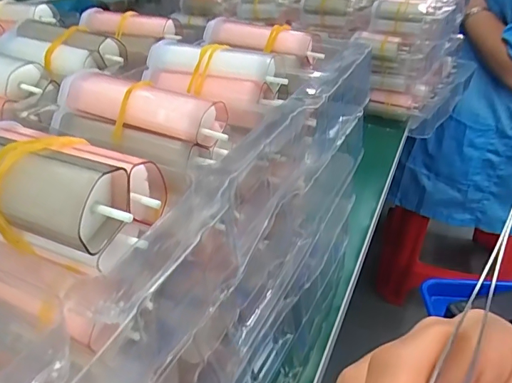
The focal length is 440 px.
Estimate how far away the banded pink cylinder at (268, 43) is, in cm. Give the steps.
Edges: (204, 30), (320, 55)
Real span ≈ 6.4 cm
Apparent span = √((320 − 204)² + (55 − 30)²) = 119 px
Depth = focal length × real span ÷ apparent span = 440 × 6.4 ÷ 119 = 23.7 cm
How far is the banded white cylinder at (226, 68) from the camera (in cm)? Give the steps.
Edges: (148, 54), (287, 80)
Real span ≈ 6.5 cm
Apparent span = √((287 − 148)² + (80 − 54)²) = 141 px
Depth = focal length × real span ÷ apparent span = 440 × 6.5 ÷ 141 = 20.3 cm
